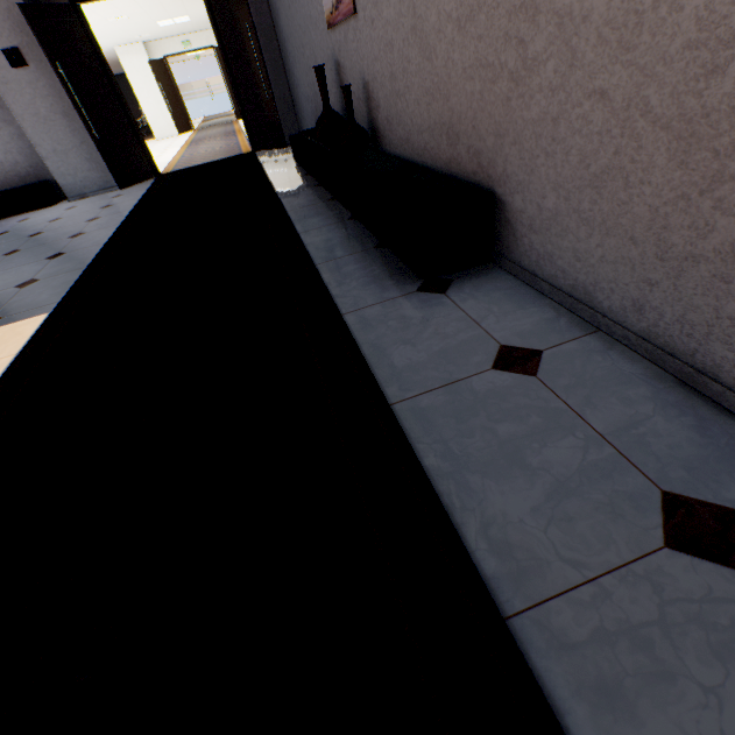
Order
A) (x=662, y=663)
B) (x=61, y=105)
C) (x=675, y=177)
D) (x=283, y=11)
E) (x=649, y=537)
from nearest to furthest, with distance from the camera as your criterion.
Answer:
(x=662, y=663) → (x=649, y=537) → (x=675, y=177) → (x=283, y=11) → (x=61, y=105)

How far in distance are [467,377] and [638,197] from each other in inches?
31.9

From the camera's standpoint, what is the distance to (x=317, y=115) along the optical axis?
5.34 m

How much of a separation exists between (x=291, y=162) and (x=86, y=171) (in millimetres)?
3847

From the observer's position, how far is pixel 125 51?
13862 millimetres

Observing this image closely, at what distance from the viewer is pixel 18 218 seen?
20.8ft

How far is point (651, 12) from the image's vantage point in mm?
1012

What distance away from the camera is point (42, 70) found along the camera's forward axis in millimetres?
5733

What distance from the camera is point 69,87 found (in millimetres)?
5797

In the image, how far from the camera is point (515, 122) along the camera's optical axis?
1636 mm

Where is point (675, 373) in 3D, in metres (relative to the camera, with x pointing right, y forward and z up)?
(1.06, 1.28, -0.02)

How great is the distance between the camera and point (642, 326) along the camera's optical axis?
1360 mm

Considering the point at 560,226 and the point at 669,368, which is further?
the point at 560,226

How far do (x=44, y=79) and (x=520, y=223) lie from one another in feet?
26.1

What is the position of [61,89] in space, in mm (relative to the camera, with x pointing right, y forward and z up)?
(-4860, 5906, 4421)

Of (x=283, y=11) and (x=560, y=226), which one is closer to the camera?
(x=560, y=226)

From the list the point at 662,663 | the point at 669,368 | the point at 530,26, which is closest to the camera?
the point at 662,663

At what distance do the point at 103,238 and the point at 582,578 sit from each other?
5.23m

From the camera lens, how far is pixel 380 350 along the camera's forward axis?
1696 millimetres

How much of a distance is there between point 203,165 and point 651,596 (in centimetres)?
865

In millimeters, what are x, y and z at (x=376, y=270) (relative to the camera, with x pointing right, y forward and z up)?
(60, 2333, 606)

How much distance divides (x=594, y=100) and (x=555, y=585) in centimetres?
149

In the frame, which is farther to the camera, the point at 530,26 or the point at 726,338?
the point at 530,26
